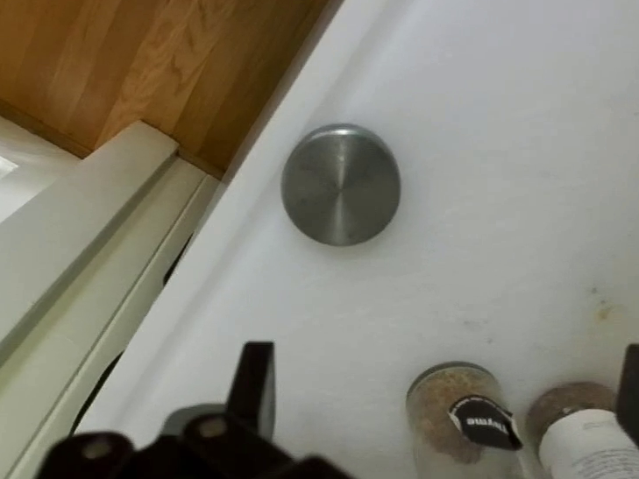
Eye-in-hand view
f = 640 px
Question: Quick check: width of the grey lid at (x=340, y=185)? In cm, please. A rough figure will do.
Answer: 4 cm

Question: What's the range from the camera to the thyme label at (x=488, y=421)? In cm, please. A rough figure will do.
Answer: 24 cm

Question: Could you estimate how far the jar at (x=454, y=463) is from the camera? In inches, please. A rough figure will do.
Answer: 8 in

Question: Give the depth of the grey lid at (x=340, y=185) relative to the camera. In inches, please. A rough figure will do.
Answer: 9 in

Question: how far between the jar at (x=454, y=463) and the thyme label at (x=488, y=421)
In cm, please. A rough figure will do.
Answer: 3 cm

